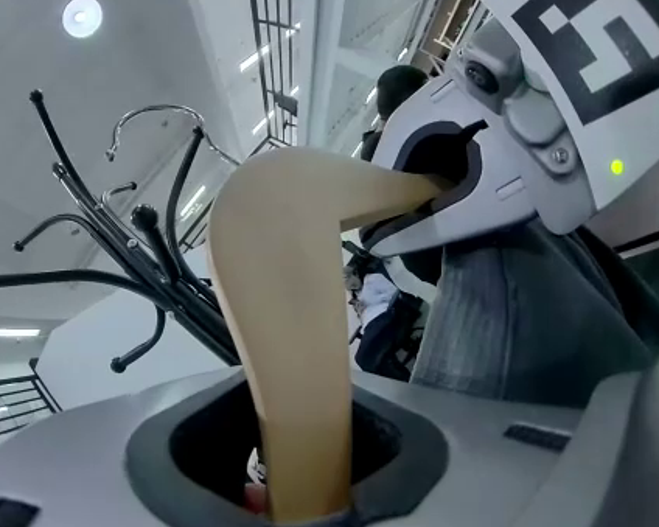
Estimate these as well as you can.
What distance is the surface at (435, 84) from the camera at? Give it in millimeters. 119 millimetres
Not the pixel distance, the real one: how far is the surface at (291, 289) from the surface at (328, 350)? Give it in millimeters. 26 millimetres
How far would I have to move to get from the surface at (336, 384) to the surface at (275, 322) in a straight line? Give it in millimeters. 33 millimetres
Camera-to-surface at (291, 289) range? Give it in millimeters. 85 millimetres
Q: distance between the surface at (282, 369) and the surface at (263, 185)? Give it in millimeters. 72 millimetres
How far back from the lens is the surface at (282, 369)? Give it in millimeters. 78 millimetres
